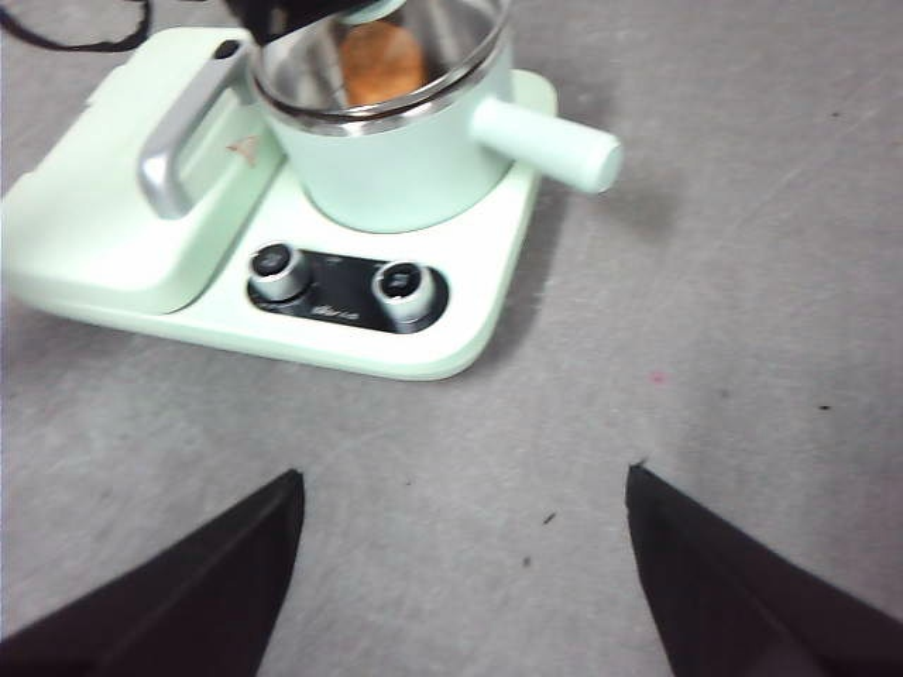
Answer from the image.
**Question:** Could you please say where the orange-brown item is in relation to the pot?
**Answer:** The orange-brown item is inside the pot.

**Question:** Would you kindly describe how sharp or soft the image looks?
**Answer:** Somewhat soft and grainy

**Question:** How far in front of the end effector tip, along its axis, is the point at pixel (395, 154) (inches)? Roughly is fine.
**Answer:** 10 inches

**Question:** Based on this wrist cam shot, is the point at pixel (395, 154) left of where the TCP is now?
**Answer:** Yes

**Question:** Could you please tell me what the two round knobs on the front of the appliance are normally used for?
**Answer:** Adjusting the appliance's settings

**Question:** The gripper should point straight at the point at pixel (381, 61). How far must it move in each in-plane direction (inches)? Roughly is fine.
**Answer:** Left: 2 inches; up: 3 inches

